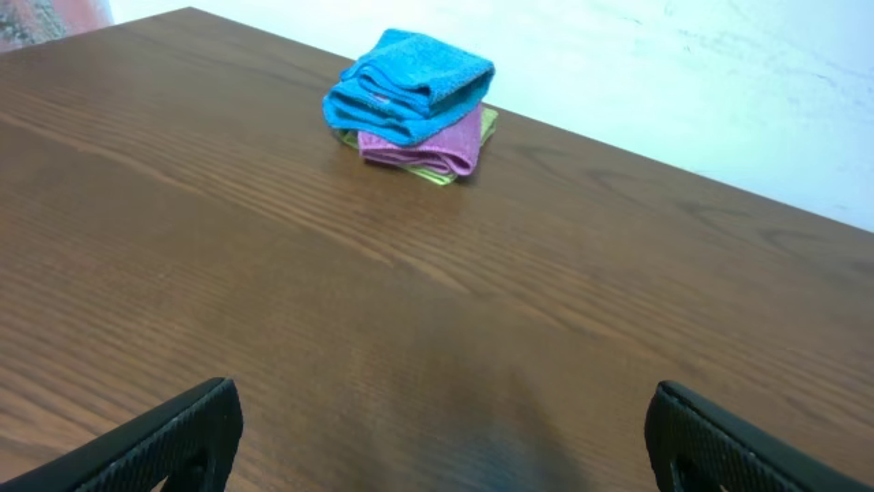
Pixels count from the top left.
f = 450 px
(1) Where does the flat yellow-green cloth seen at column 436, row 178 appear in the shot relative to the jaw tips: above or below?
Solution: The flat yellow-green cloth seen at column 436, row 178 appears above the jaw tips in the shot.
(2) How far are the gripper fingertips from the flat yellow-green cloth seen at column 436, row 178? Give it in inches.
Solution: The fingertips are 13.9 inches from the flat yellow-green cloth seen at column 436, row 178.
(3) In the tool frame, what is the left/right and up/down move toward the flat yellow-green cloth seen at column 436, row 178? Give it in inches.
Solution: To center the flat yellow-green cloth seen at column 436, row 178 on the tool axis, the gripper moves 0.2 inches left and 2.3 inches down.
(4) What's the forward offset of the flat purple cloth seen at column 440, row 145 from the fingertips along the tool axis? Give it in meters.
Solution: Approx. 0.326 meters.
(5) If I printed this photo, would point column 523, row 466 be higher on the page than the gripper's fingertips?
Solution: No.
